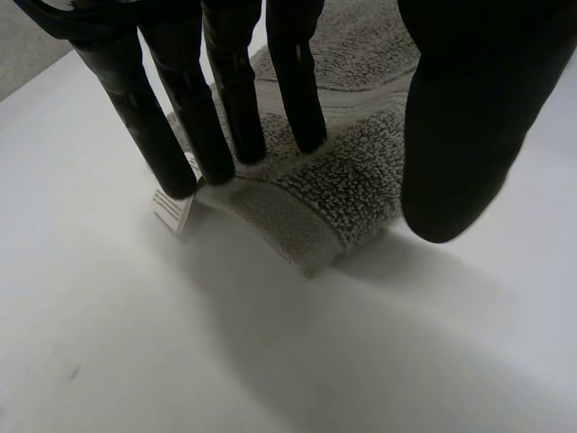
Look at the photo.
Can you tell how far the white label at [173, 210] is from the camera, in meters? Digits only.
0.190
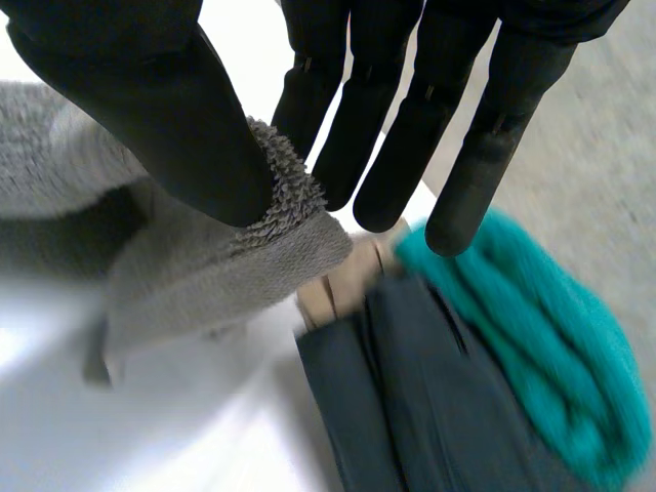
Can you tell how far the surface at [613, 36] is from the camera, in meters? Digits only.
0.493
